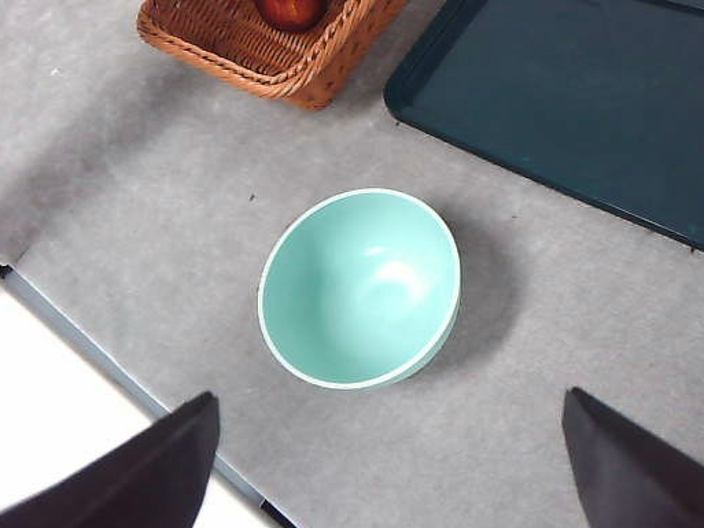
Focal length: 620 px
**how much farther is the spot at column 6, row 87 compared to the spot at column 693, row 527
(A) 39.9cm
(B) 56.7cm**
(B) 56.7cm

**How far from the camera would you say the spot at column 212, row 30 is?
(A) 88.5cm
(B) 54.0cm**
(B) 54.0cm

**Taking 10cm as the threshold, is the spot at column 603, row 395 beyond it from the camera?
(A) Yes
(B) No**
(A) Yes

**the spot at column 559, row 362 further than 10cm from cam
(A) Yes
(B) No**
(A) Yes

**Need depth of the spot at column 523, row 402 from the camera.
(A) 23.5cm
(B) 33.9cm**
(B) 33.9cm

**camera to the spot at column 284, row 239 distance pls
(A) 38.2cm
(B) 24.7cm
(C) 16.0cm
(D) 58.9cm**
(A) 38.2cm

**how far between the spot at column 693, row 527 and the spot at column 523, row 402
(A) 99.6cm
(B) 190.8cm
(C) 27.2cm
(D) 52.0cm**
(C) 27.2cm

